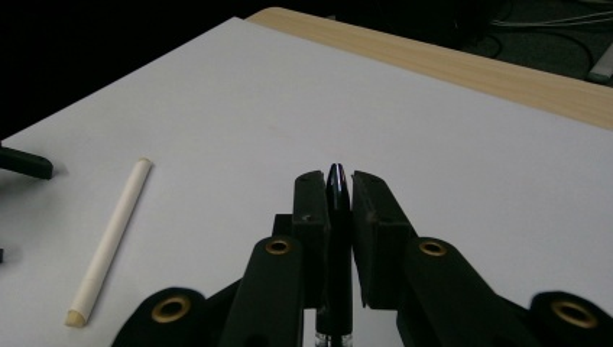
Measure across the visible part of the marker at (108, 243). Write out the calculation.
Physical size ≈ 14.3 cm
Edges: (73, 326), (145, 157)
Size in pixels = √((145 − 73)² + (326 − 157)²) = 184 px
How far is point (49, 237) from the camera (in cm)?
25.9
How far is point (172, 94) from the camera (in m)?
0.376
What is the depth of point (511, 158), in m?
0.240
